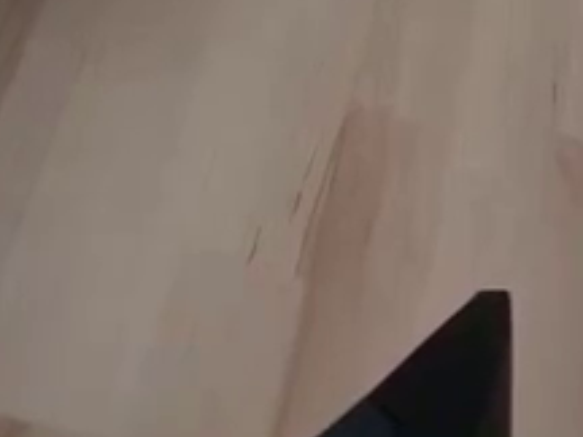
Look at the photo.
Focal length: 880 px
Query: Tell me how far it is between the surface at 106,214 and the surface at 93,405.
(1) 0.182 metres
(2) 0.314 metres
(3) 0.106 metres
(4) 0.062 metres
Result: (4) 0.062 metres
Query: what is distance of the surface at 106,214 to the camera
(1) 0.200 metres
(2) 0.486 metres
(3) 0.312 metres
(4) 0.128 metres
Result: (3) 0.312 metres
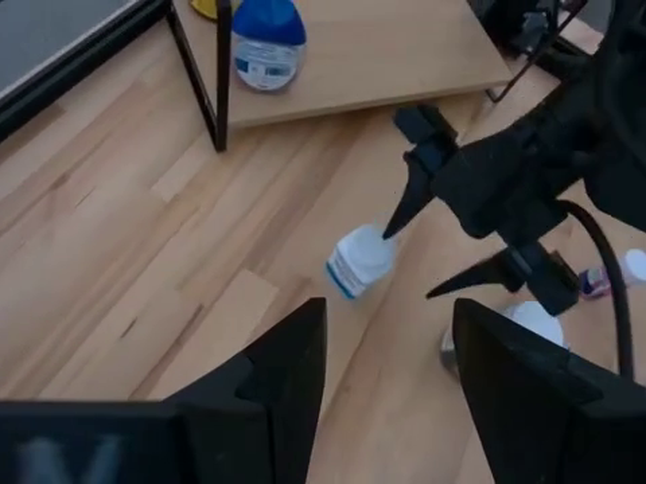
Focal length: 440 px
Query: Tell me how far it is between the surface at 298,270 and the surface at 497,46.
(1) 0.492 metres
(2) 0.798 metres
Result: (1) 0.492 metres
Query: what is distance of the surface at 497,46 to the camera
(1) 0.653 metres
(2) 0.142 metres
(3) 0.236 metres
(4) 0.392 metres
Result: (1) 0.653 metres
